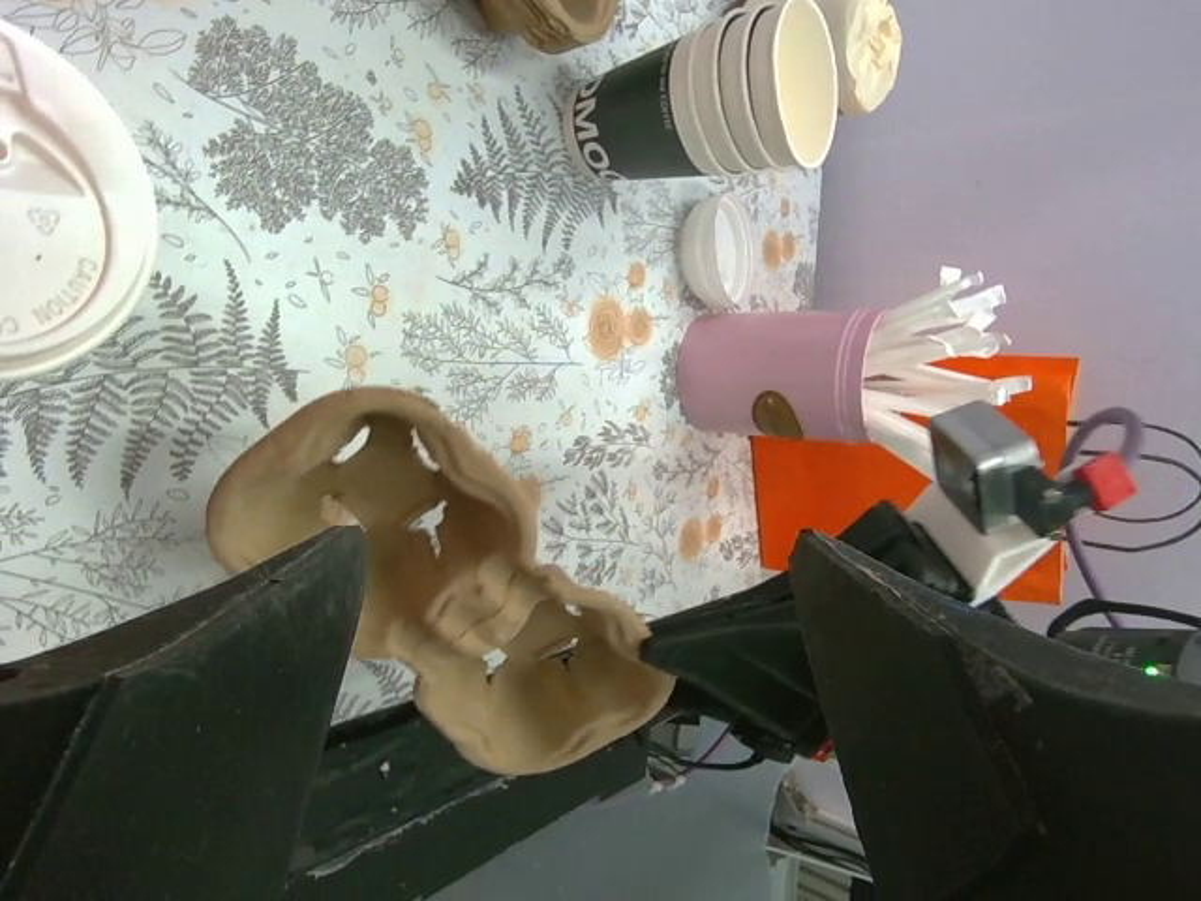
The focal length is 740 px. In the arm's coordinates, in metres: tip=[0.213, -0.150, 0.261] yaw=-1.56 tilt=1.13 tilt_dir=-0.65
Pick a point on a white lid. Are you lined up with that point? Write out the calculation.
White lid: at (77, 192)
Where the gripper would land if lowered vertically: (107, 469)
Gap right in the picture: about -0.044 m
Gap up in the picture: about 0.081 m
Picture right, in the arm's axes = (cos(yaw), sin(yaw)) = (cos(-1.56), sin(-1.56)) = (0.011, -1.000)
Picture up, in the arm's axes = (-sin(yaw), cos(yaw)) = (1.000, 0.011)
Move = gap right * picture right + gap up * picture up = -0.044 * (0.011, -1.000) + 0.081 * (1.000, 0.011) = (0.081, 0.045) m
Target = tip + move = (0.213, -0.150) + (0.081, 0.045) = (0.294, -0.105) m
Length of the move = sqrt(0.081^2 + 0.045^2) = 0.093 m
Lined up (within 0.02 m)? 0.093 >= 0.02, so no
